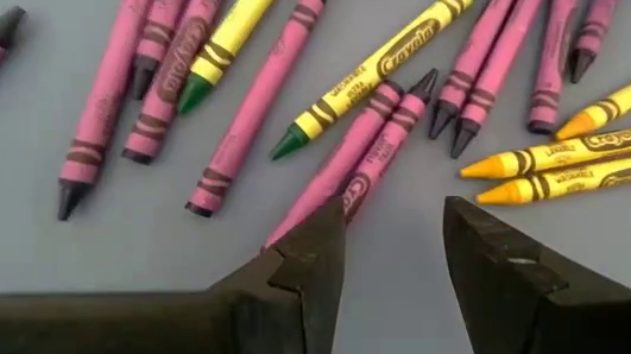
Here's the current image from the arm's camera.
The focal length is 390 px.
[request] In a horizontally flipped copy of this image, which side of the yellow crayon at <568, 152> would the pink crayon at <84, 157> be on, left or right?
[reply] Right.
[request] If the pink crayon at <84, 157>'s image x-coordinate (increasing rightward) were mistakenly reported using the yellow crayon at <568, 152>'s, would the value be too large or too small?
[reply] Too large.
